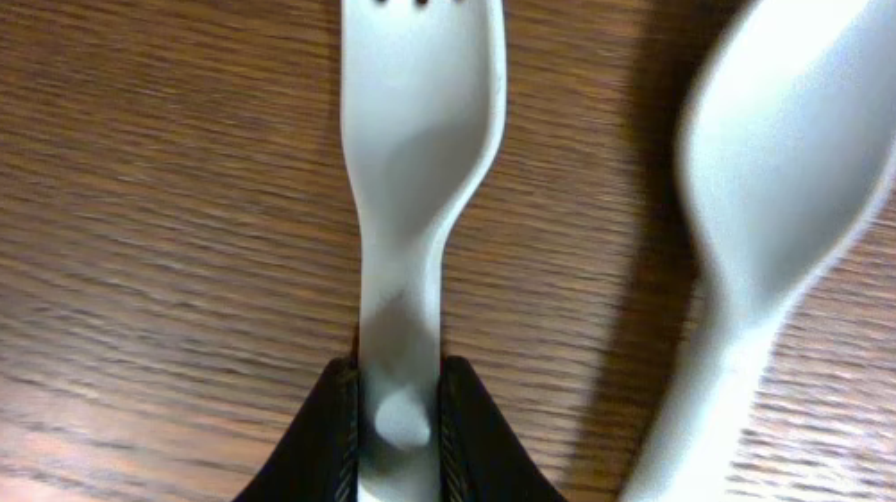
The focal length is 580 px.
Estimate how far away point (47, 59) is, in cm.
9.3
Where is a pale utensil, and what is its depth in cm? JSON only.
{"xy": [811, 93], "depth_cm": 8.3}
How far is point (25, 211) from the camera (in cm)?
9.7
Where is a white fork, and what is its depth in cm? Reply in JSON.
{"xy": [422, 63], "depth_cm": 8.7}
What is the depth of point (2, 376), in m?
0.101
